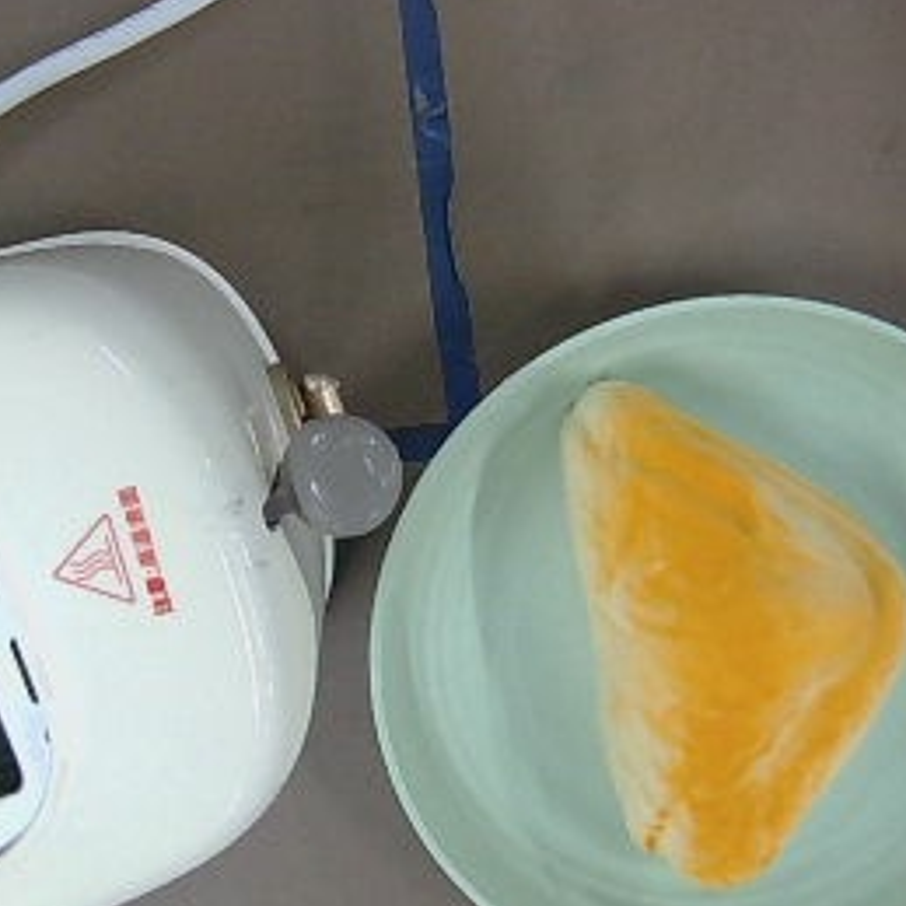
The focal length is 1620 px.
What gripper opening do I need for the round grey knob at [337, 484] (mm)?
~23 millimeters
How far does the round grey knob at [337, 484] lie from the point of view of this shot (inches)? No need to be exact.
~12 inches
